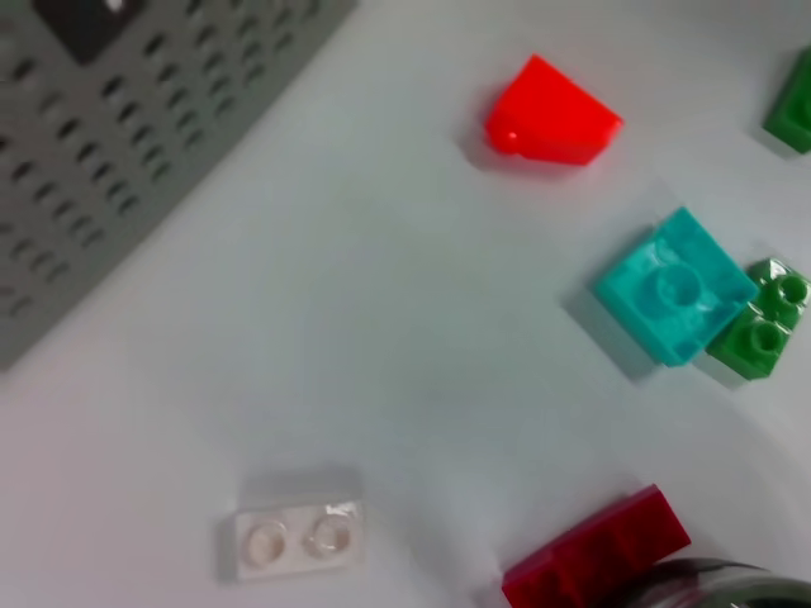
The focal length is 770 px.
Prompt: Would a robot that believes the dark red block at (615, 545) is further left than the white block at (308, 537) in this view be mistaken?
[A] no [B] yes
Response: [B] yes

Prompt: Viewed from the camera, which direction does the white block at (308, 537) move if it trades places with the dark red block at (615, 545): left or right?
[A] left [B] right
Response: [B] right

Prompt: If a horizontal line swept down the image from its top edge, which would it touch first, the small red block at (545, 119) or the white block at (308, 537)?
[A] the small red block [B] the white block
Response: [A] the small red block

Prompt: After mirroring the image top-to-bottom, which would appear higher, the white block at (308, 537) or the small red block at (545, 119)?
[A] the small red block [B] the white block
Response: [B] the white block

